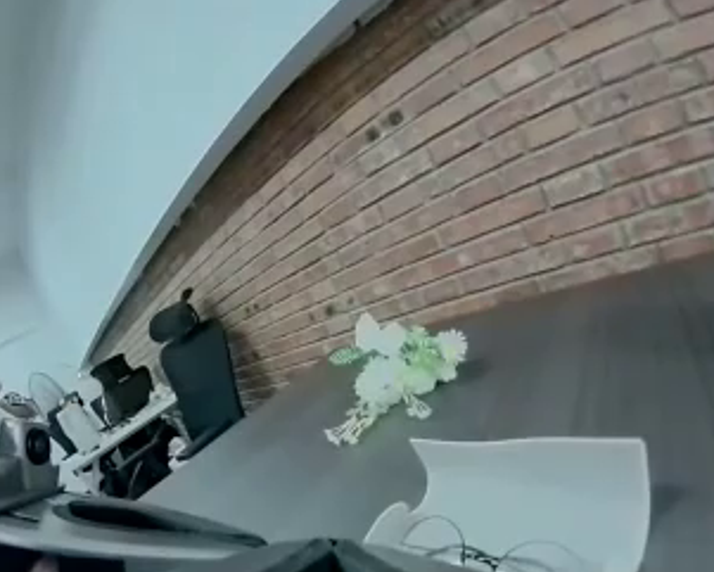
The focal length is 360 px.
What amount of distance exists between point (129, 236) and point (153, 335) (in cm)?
45.0

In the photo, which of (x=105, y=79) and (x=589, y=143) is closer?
(x=589, y=143)

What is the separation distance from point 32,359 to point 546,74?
485.0 centimetres

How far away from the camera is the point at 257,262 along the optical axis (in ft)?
3.973

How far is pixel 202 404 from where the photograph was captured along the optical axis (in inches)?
53.68

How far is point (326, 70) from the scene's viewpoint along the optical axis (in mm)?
846

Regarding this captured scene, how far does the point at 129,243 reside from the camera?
57.00 inches

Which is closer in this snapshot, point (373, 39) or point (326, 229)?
point (373, 39)

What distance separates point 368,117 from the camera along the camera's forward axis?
835 mm

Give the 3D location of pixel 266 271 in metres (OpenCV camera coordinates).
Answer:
(-0.301, -0.053, 1.199)

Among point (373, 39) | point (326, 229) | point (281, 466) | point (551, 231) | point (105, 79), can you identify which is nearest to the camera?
point (281, 466)

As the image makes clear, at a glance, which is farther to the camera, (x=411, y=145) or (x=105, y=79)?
(x=105, y=79)

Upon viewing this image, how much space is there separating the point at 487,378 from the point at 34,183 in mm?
3079

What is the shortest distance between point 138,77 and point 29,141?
1.656 metres

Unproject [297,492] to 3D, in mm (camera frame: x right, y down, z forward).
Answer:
(-62, 216, 332)

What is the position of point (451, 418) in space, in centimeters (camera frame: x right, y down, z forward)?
(10.1, 13.5, 35.1)

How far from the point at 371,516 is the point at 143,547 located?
21.2 cm

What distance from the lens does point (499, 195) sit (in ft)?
2.398

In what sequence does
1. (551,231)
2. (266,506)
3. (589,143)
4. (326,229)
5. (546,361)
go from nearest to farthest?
(266,506) → (546,361) → (589,143) → (551,231) → (326,229)

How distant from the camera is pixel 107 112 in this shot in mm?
1209

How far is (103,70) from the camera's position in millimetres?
1140

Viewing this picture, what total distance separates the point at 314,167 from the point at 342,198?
118 mm

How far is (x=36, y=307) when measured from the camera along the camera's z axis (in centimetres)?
327.9
